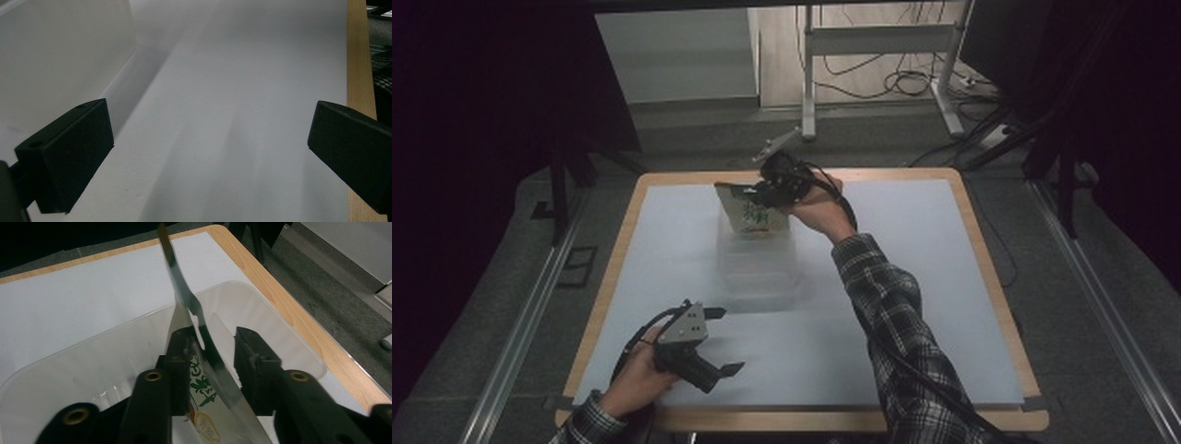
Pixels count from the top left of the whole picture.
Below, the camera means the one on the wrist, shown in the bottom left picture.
Prompt: From where this photo was taken, how far away is pixel x=353, y=392?
1. 275mm
2. 432mm
Response: 1

Prompt: Pixel x=20, y=383 is how far from the camera?
1. 97mm
2. 150mm
3. 233mm
Response: 2

Prompt: Seen from the camera, which is farther off, pixel x=391, y=298 or pixel x=32, y=319?
1. pixel x=391, y=298
2. pixel x=32, y=319
Response: 1

Prompt: What is the depth value of pixel x=266, y=348?
1. 45mm
2. 82mm
3. 149mm
Response: 2

Prompt: Where along the depth axis is pixel x=21, y=432, counting from the camera?
1. 147mm
2. 283mm
Response: 1

Prompt: If you stretched a string from pixel x=266, y=348 straight to pixel x=353, y=392, how long would it be?
1. 280mm
2. 164mm
3. 477mm
4. 814mm
Response: 1

Prompt: Now find how far pixel x=20, y=383 is from pixel x=391, y=298.
1. 1698mm
2. 3000mm
Response: 1

Prompt: How far does pixel x=32, y=319 sit from pixel x=361, y=404?
1. 1429mm
2. 462mm
3. 812mm
Response: 2

